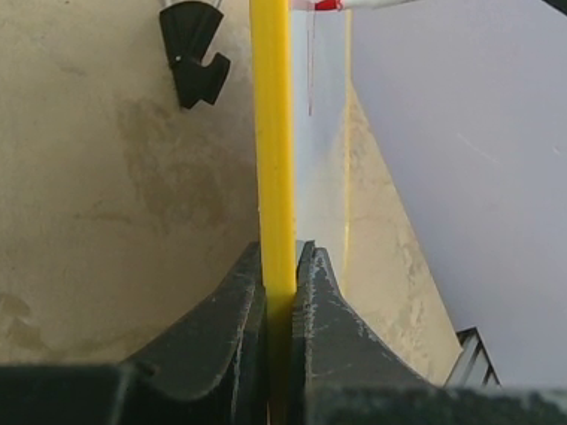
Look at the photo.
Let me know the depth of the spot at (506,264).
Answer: roughly 652 mm
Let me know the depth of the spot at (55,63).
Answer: roughly 291 mm
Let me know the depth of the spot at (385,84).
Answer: roughly 679 mm
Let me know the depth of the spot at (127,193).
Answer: roughly 303 mm
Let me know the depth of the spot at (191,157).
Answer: roughly 356 mm
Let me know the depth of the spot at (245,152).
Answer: roughly 410 mm
